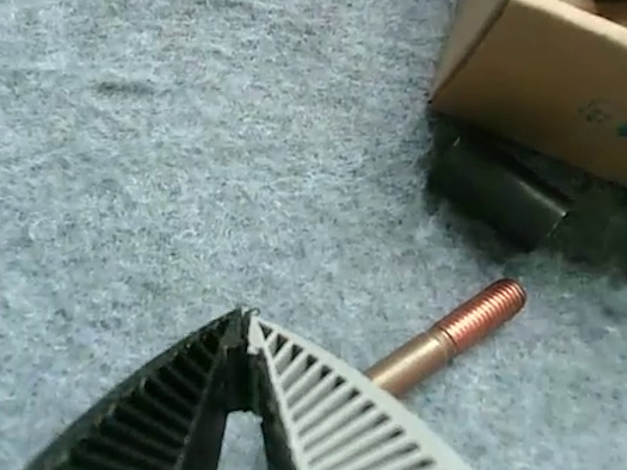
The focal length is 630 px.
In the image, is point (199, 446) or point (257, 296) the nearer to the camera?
point (199, 446)

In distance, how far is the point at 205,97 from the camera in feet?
0.573

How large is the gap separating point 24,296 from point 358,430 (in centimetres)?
9.6

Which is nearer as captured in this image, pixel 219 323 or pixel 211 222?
pixel 219 323

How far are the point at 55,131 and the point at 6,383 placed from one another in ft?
0.215

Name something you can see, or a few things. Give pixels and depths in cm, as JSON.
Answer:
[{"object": "loose bolt", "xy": [452, 331], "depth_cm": 15.8}, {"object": "desk", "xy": [45, 107], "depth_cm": 16.7}]

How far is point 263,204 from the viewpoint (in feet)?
0.552

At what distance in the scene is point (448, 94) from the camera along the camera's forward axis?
0.174 metres

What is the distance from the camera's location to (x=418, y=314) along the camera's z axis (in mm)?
167

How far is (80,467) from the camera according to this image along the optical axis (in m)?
0.085

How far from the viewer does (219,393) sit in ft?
0.369

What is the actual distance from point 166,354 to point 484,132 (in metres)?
0.116

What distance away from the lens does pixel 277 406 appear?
102mm

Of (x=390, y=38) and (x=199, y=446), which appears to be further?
(x=390, y=38)

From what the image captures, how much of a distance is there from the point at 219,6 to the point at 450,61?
69mm

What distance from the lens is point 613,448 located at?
0.165 meters

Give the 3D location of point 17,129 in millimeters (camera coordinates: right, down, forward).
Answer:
(-78, -28, 163)

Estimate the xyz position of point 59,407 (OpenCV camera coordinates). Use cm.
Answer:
(-5.9, 4.0, 14.5)
